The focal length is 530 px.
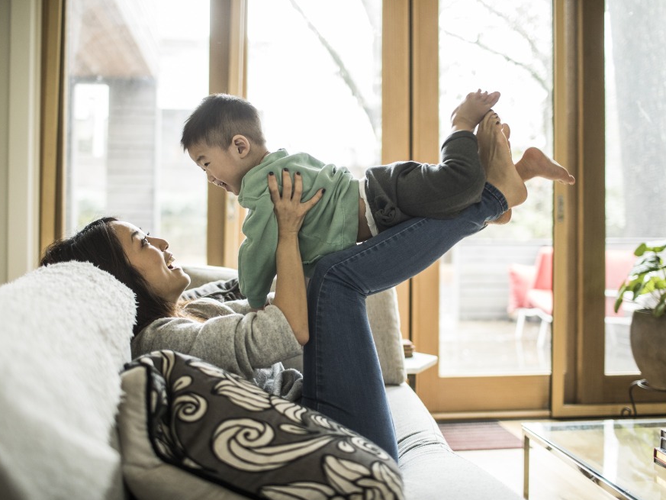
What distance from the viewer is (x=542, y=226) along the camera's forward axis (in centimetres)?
293

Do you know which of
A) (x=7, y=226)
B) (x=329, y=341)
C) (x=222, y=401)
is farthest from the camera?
(x=7, y=226)

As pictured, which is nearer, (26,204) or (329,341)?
(329,341)

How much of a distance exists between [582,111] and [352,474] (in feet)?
8.89

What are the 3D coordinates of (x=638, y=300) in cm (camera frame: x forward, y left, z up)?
(294, -171, -28)

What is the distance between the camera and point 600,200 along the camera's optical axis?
9.32 feet

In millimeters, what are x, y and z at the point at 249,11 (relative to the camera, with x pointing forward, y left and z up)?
(2749, 438, 1246)

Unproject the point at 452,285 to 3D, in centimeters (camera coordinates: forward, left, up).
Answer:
(296, -67, -20)

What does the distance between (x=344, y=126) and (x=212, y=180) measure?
148 centimetres

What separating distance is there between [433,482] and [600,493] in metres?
1.40

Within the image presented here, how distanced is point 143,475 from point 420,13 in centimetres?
266

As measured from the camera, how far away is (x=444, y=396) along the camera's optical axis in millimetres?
2861

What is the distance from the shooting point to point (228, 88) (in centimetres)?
270

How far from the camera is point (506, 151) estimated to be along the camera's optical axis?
1.34 metres

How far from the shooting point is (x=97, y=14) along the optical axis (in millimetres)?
2704

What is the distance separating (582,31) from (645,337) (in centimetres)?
161

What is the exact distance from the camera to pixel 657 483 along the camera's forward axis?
1.51m

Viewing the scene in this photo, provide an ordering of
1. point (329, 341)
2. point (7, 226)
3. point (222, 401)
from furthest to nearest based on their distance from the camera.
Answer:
point (7, 226), point (329, 341), point (222, 401)

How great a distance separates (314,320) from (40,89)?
87.5 inches

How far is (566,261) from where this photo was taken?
282 cm

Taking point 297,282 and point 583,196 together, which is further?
point 583,196

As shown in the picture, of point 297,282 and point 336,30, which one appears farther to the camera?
point 336,30

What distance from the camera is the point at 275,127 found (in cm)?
282
